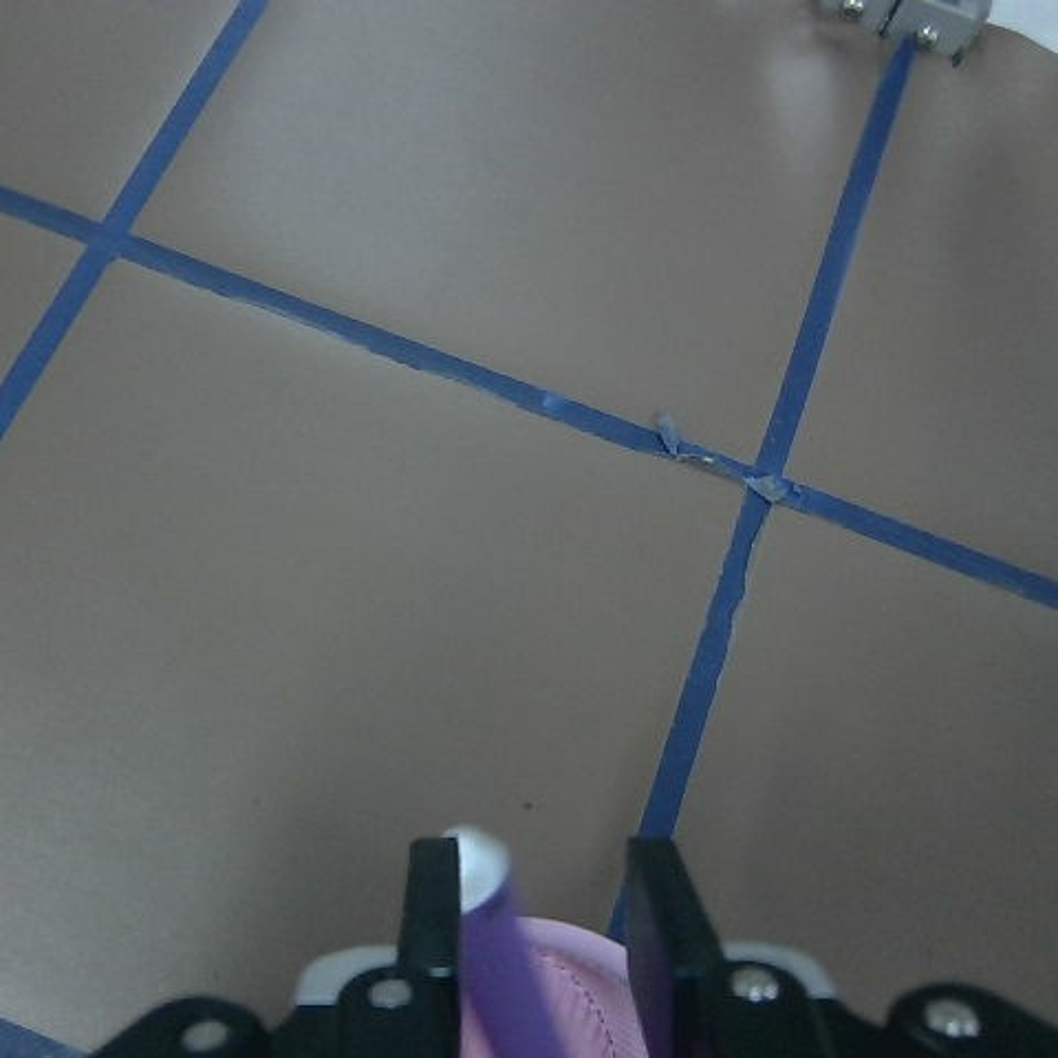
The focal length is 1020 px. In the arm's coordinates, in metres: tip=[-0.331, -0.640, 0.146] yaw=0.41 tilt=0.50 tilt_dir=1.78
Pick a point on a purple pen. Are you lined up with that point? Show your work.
Purple pen: pixel (494, 948)
Spot straight below the gripper: (497, 910)
Error right in the picture ≈ -0.001 m
Error up in the picture ≈ -0.007 m
Picture right, in the arm's axes = (cos(yaw), sin(yaw)) = (cos(0.41), sin(0.41)) = (0.917, 0.399)
Picture up, in the arm's axes = (-sin(yaw), cos(yaw)) = (-0.399, 0.917)
Move = error right × picture right + error up × picture up = -0.001 × (0.917, 0.399) + (-0.007) × (-0.399, 0.917) = (0.002, -0.007) m
Target = tip + move = (-0.331, -0.640) + (0.002, -0.007) = (-0.329, -0.647) m
Length of the move = √(0.002² + (-0.007)²) = 0.007 m
Lined up (within 0.02 m)? 0.007 < 0.02, so yes
